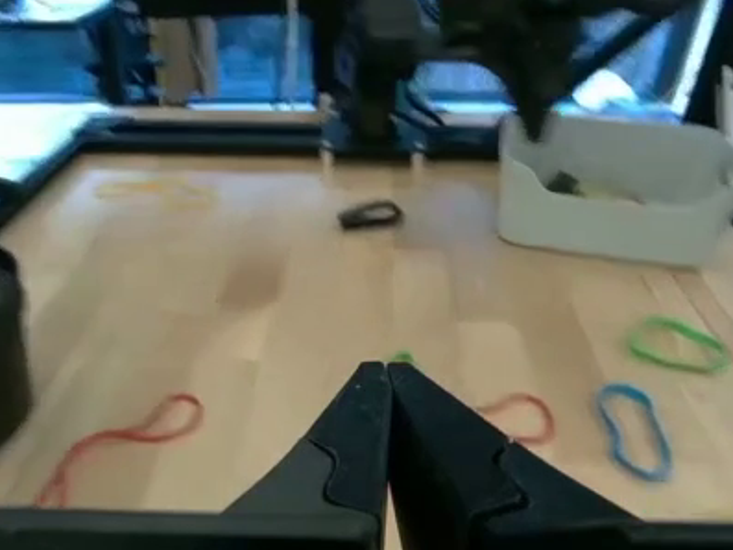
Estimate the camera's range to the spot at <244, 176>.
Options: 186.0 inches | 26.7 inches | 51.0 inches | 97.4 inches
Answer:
26.7 inches
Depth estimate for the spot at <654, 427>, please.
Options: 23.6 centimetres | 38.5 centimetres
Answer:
38.5 centimetres
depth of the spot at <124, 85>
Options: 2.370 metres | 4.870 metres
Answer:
2.370 metres
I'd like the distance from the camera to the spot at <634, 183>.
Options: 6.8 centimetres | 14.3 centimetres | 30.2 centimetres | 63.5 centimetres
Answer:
63.5 centimetres
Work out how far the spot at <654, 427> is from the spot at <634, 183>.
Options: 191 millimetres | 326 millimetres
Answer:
326 millimetres
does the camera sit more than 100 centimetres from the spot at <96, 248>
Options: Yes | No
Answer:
No
